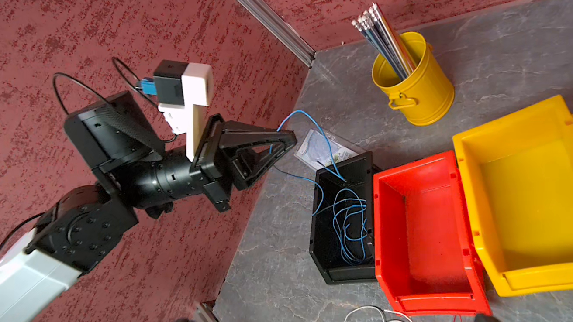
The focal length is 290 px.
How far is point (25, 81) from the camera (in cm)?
51.6
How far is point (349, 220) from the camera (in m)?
0.539
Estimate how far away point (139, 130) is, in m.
0.315
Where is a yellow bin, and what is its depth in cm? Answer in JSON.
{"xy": [421, 96], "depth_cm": 45.7}
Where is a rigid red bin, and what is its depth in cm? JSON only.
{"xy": [430, 272], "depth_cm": 41.6}
